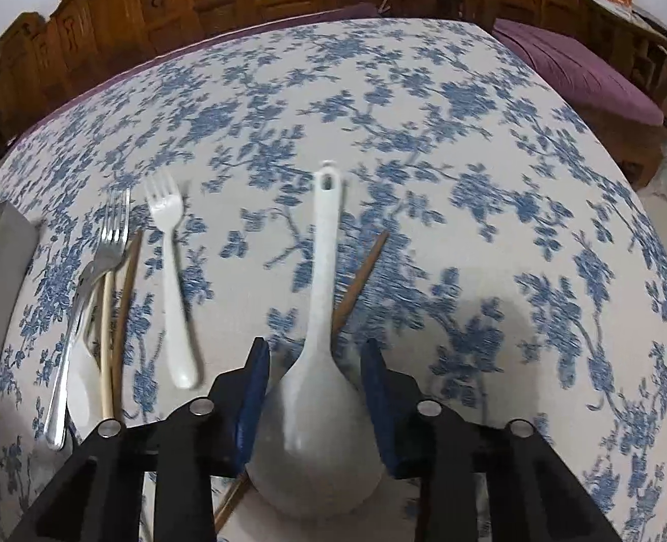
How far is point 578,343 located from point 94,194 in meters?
0.375

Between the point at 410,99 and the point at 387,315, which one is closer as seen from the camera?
the point at 387,315

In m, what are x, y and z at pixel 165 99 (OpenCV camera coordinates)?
(-0.203, -0.213, 0.304)

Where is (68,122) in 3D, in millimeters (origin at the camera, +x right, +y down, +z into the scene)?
(-494, -283, 380)

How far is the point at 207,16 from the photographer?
768mm

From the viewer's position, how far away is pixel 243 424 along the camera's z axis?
0.073m

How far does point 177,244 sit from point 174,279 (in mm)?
31

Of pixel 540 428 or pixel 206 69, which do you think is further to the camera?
pixel 206 69

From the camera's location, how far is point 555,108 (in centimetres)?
21.8

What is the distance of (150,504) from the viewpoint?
3.85 inches

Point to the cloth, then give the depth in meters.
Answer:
[419,130], 0.204 meters

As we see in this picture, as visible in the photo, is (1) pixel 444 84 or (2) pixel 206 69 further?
(2) pixel 206 69

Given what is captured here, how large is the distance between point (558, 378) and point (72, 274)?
1.020ft

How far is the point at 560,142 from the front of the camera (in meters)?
0.191

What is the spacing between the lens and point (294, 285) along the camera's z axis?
0.152m

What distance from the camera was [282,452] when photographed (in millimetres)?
93

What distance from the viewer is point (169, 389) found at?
129 millimetres

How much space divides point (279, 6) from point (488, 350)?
1148 mm
